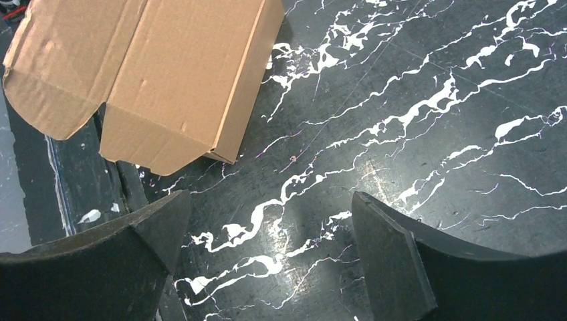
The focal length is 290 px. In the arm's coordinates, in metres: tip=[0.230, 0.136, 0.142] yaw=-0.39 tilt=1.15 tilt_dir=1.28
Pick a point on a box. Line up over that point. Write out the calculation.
Box: at (164, 58)
Spot straight below the gripper: (305, 217)
Gap right in the image ≈ -0.084 m
Gap up in the image ≈ 0.106 m
Image right, in the arm's axes = (cos(yaw), sin(yaw)) = (cos(-0.39), sin(-0.39)) = (0.925, -0.380)
Image up, in the arm's axes = (-sin(yaw), cos(yaw)) = (0.380, 0.925)
Move = gap right * image right + gap up * image up = -0.084 * (0.925, -0.380) + 0.106 * (0.380, 0.925) = (-0.037, 0.130) m
New position = tip + move = (0.230, 0.136) + (-0.037, 0.130) = (0.193, 0.266) m
Distance to move = sqrt((-0.037)^2 + 0.130^2) = 0.135 m
Lined up already (within 0.02 m)? 0.135 >= 0.02, so no
